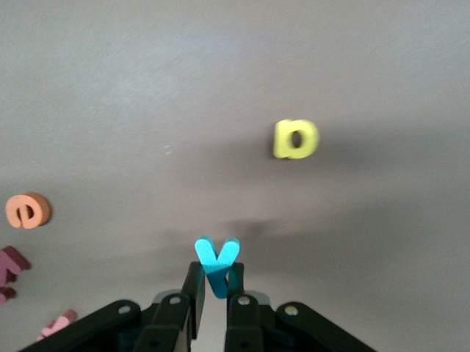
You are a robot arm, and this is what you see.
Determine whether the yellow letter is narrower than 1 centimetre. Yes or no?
No.

